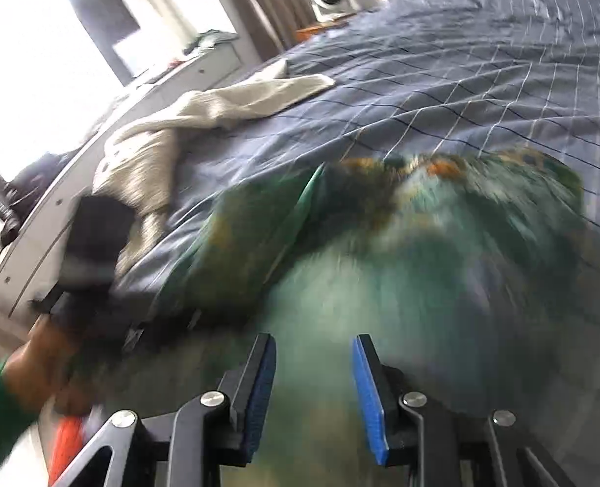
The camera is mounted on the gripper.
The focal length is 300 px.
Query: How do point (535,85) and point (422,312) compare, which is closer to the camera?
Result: point (422,312)
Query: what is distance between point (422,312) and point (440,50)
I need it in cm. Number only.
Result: 63.1
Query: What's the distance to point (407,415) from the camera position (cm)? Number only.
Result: 6.9
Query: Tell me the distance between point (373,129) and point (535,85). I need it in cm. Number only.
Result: 31.4
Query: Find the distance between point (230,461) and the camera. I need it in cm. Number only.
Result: 6.2
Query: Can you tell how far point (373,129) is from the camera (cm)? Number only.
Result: 35.7
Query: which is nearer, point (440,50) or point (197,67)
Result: point (440,50)
